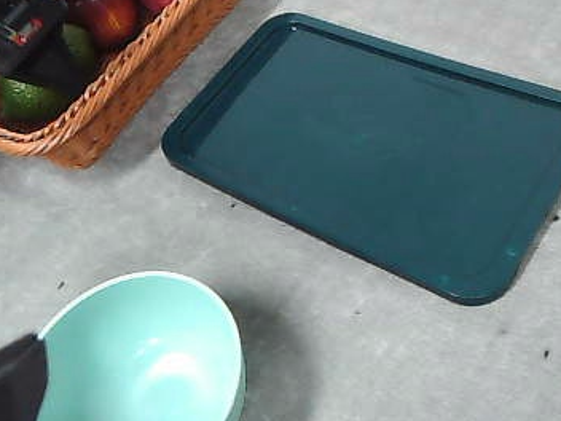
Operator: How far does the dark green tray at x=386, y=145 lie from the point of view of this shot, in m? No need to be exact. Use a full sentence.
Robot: The camera is separated from the dark green tray at x=386, y=145 by 0.47 metres.
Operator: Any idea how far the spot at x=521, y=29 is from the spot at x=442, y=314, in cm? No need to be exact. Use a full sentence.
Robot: The 3D distance between the spot at x=521, y=29 and the spot at x=442, y=314 comes to 23 centimetres.
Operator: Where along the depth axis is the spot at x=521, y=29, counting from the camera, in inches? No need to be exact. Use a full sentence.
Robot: The distance from the camera to the spot at x=521, y=29 is 20 inches.
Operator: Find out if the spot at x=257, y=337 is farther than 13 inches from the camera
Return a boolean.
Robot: True
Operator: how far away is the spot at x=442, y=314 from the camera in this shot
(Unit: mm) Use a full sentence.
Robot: In this image, the depth of the spot at x=442, y=314 is roughly 398 millimetres.
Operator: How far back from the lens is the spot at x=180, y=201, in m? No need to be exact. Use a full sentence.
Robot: Relative to the camera, the spot at x=180, y=201 sits at a depth of 0.49 metres.
